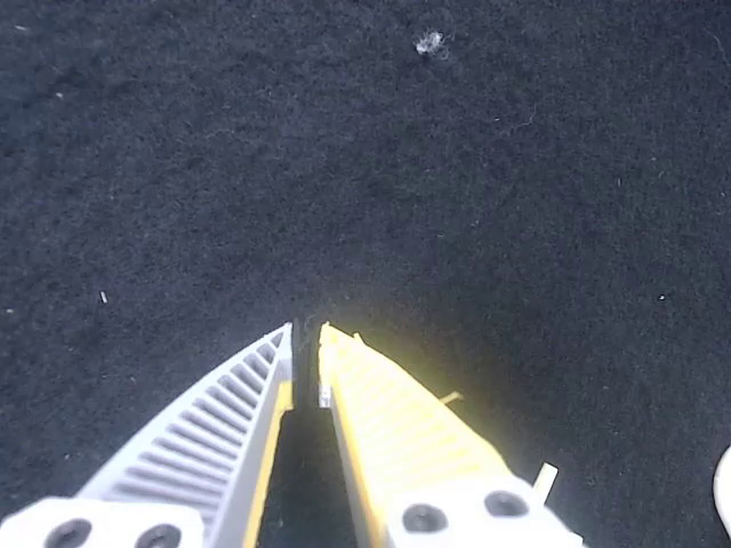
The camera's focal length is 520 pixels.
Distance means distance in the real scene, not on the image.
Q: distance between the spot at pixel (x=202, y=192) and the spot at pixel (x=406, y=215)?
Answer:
61 mm
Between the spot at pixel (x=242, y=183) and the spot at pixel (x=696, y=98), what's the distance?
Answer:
174 mm
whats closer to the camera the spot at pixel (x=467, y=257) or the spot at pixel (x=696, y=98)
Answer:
the spot at pixel (x=467, y=257)
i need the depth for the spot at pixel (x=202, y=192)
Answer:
145 mm
